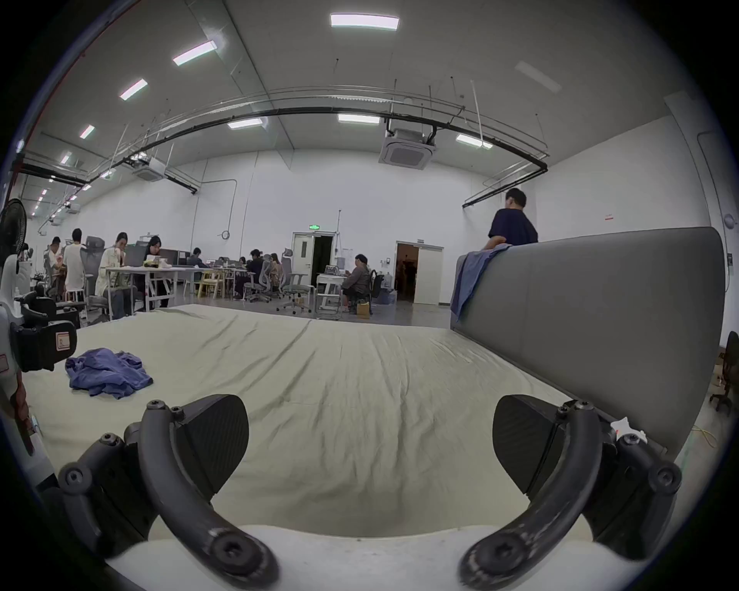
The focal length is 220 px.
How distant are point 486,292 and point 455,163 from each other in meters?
7.81

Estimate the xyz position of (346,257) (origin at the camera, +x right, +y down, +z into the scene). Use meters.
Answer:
(-0.753, -1.250, 7.130)

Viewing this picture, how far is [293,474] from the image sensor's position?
24.9 centimetres

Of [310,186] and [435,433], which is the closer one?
[435,433]

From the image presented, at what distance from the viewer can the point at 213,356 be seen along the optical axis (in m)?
0.60

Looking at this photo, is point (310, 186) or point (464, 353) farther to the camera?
point (310, 186)

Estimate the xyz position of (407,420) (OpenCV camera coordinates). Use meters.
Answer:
(0.085, 0.276, 0.430)

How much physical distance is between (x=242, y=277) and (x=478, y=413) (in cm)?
535.3

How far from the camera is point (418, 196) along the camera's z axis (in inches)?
278.21

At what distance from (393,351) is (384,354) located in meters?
0.07

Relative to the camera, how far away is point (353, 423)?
409 mm

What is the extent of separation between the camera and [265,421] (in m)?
0.36

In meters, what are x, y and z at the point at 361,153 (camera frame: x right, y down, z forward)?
(-0.292, -5.091, 6.786)

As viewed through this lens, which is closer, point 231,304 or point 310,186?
point 231,304

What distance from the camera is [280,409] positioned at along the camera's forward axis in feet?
1.36

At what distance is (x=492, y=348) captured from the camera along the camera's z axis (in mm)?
910

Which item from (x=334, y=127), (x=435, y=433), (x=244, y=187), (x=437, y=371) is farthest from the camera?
(x=244, y=187)

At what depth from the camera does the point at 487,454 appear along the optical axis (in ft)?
0.99

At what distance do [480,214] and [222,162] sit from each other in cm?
1031.6

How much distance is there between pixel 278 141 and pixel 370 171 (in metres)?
3.29

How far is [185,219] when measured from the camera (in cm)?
643.2

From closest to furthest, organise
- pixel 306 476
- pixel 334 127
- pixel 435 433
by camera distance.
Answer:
pixel 306 476 < pixel 435 433 < pixel 334 127

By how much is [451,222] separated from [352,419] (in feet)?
26.12
